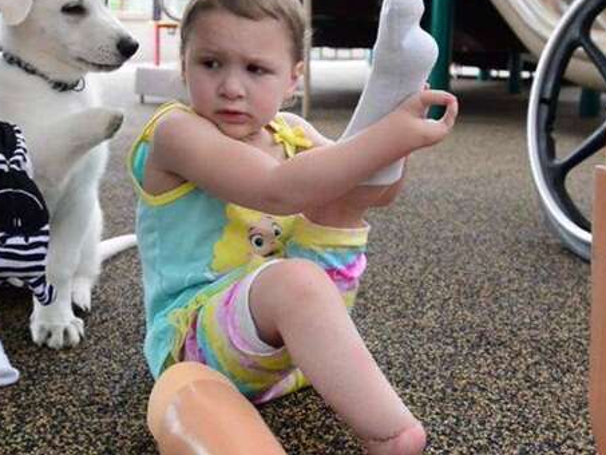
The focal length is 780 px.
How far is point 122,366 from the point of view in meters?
0.89

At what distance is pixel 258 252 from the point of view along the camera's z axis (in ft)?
2.56

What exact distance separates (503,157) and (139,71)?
2104 millimetres

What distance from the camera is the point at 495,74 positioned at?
6661 mm

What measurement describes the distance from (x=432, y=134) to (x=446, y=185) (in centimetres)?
140

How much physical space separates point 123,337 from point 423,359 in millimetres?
373

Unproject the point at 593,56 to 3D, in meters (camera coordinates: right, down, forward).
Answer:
(0.47, -0.28, 1.29)

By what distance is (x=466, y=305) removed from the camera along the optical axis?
1.11 metres

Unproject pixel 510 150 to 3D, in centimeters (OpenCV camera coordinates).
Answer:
(68, -25, 259)

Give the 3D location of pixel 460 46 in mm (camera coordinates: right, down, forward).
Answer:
(822, -945, 4135)

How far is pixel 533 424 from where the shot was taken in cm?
76

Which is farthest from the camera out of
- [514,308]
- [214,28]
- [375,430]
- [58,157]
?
[514,308]

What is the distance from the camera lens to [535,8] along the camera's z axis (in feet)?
10.1

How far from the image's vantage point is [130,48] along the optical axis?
3.68ft

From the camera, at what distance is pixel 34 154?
3.05 feet

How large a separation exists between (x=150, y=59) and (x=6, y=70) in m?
6.26

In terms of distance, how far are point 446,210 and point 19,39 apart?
3.26 ft

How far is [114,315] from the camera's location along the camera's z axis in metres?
1.06

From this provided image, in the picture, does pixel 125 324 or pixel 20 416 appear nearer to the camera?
pixel 20 416

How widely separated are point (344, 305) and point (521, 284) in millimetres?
637

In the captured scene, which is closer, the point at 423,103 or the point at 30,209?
the point at 423,103

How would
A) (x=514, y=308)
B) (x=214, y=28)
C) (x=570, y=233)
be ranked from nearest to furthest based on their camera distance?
(x=214, y=28) < (x=514, y=308) < (x=570, y=233)

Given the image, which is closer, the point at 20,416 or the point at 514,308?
the point at 20,416
